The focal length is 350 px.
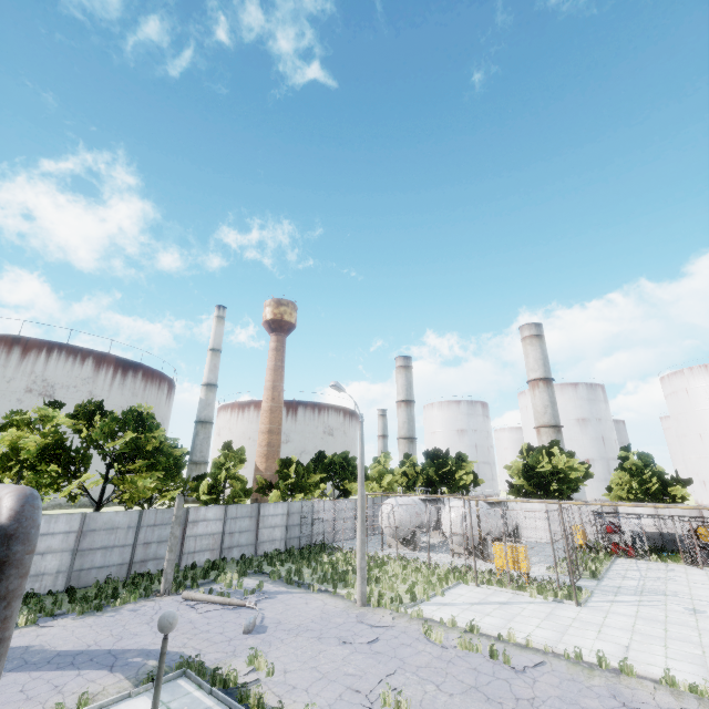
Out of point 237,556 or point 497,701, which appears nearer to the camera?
point 497,701

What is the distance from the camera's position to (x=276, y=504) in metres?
29.0

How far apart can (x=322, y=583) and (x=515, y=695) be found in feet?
40.4

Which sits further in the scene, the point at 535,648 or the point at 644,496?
the point at 644,496

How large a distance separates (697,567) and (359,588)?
2425 centimetres

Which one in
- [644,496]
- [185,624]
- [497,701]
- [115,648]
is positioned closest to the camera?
[497,701]

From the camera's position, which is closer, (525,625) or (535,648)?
(535,648)

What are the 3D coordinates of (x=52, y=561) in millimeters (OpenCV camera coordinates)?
(-15435, 10563, 18125)

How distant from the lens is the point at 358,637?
13.2 meters

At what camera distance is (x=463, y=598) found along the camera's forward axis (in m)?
17.6

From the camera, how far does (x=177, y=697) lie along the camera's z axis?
375 inches

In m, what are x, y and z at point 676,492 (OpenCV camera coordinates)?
(27.86, 11.94, 30.69)

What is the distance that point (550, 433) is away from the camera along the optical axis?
77.9m

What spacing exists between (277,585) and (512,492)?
3184cm

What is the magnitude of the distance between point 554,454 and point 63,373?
8488 centimetres

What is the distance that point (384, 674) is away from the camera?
10656 millimetres

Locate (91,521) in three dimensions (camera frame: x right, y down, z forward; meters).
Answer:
(-14.51, 9.19, 19.55)

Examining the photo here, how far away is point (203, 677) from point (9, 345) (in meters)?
82.3

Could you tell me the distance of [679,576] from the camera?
867 inches

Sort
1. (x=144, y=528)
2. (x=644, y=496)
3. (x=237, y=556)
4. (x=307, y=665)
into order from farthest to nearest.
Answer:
(x=644, y=496) > (x=237, y=556) > (x=144, y=528) > (x=307, y=665)

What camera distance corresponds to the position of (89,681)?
10.2 metres

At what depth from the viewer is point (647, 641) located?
42.7 ft

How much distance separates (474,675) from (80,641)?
13601 millimetres
